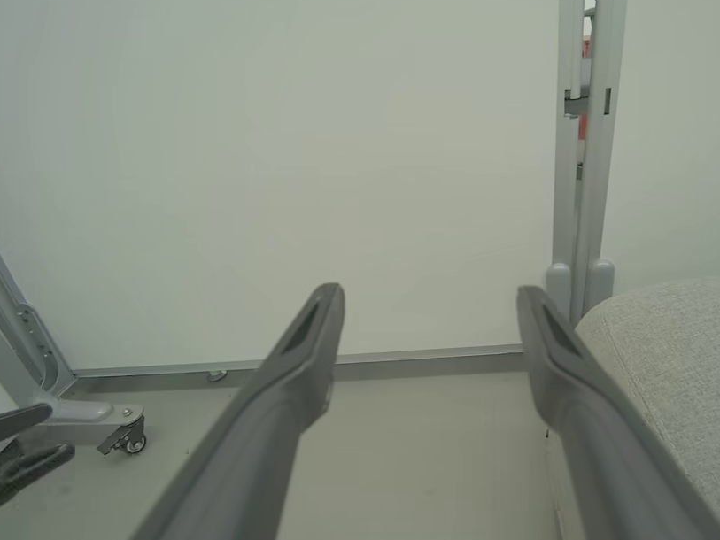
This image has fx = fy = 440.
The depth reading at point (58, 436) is 80.1 cm.
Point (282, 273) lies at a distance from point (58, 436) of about 48.8 cm.
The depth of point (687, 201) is 56.0 cm.
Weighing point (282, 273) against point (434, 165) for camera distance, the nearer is point (434, 165).
